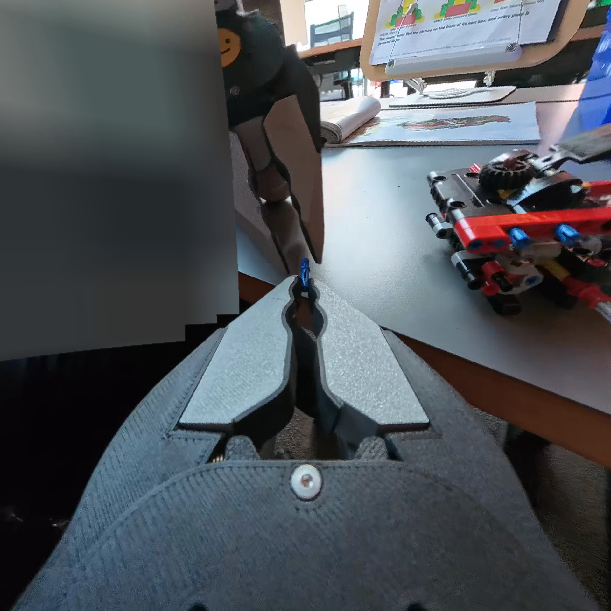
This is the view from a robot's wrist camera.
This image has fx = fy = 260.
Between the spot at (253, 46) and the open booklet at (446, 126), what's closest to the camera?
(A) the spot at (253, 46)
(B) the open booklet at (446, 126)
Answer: (A)
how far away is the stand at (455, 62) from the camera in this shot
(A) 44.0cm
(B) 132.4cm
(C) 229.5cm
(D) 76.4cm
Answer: (A)
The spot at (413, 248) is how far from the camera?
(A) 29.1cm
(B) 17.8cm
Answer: (B)
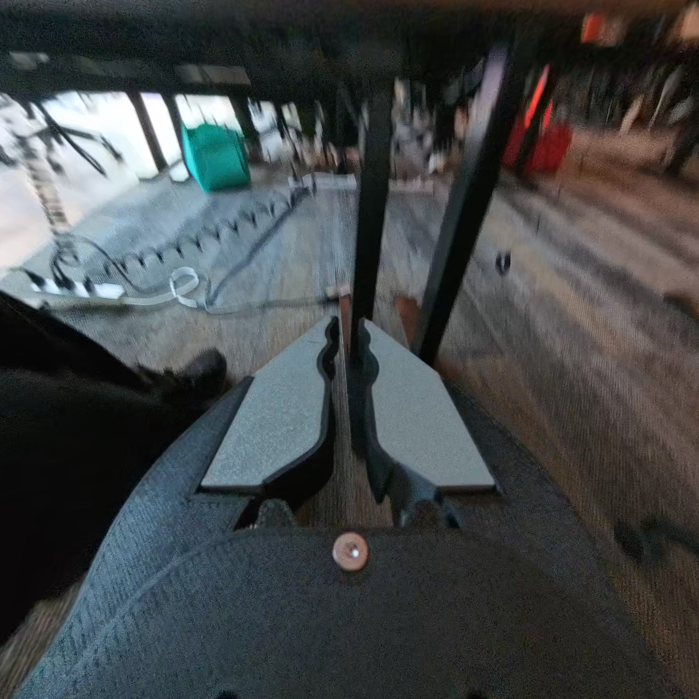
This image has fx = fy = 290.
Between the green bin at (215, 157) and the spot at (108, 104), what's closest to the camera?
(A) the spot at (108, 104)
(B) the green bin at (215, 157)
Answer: (B)
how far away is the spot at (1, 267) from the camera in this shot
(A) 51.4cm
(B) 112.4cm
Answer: (B)
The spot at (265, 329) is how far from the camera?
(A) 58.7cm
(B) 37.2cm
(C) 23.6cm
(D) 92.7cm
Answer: (D)
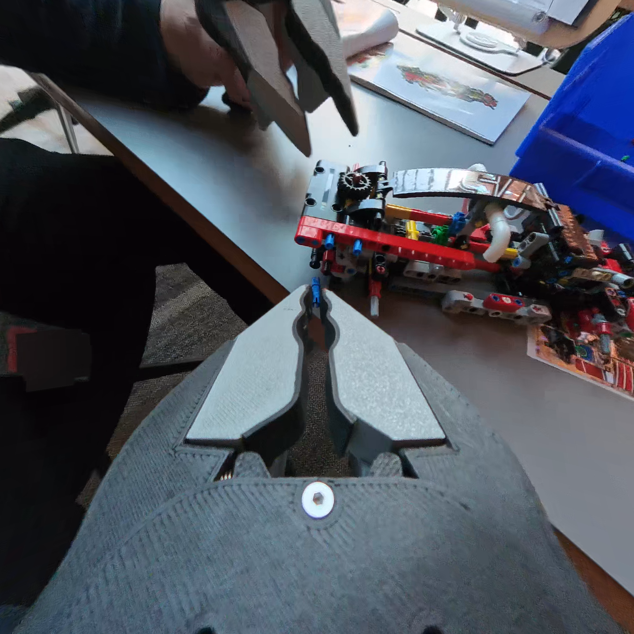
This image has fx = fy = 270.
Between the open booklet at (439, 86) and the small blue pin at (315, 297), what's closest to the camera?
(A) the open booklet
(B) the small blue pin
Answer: (B)
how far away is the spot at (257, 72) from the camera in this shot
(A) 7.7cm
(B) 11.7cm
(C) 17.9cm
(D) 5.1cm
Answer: (C)
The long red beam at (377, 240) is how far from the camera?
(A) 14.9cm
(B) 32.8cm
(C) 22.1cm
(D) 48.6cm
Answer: (A)
